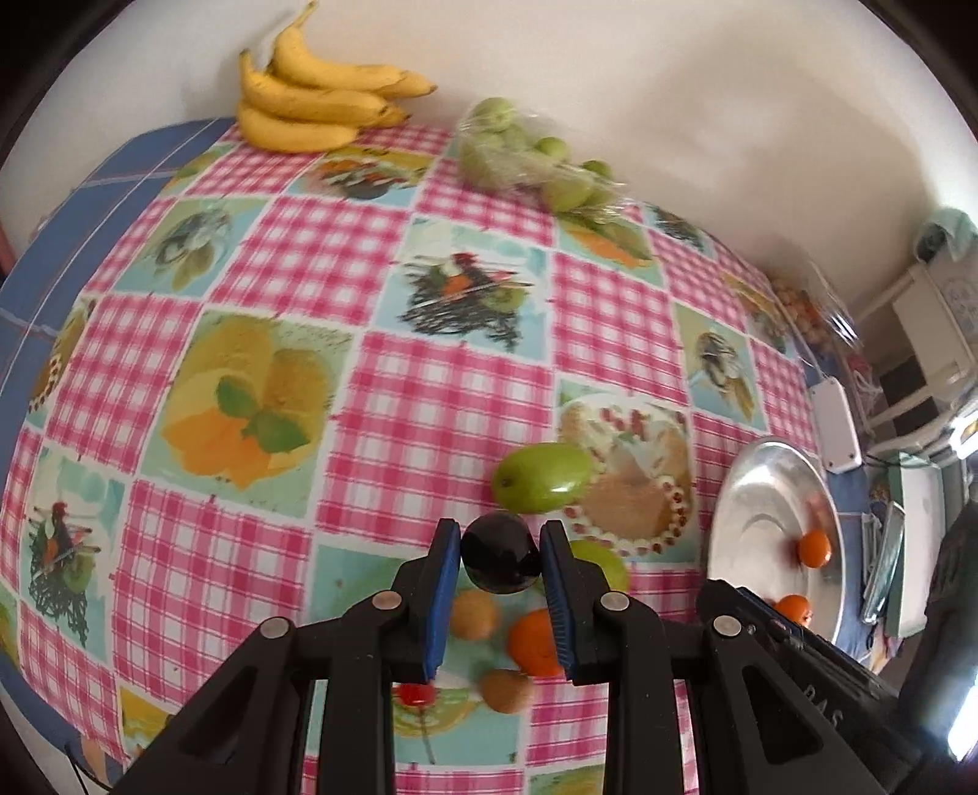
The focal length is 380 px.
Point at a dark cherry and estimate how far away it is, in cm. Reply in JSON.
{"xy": [500, 556], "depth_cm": 11.4}
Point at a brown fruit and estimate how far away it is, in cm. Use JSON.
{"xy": [507, 691], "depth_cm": 14.6}
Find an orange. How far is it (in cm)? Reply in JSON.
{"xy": [531, 647], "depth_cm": 15.5}
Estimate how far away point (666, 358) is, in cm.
28.8
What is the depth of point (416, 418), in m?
0.21
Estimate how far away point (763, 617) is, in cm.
12.0
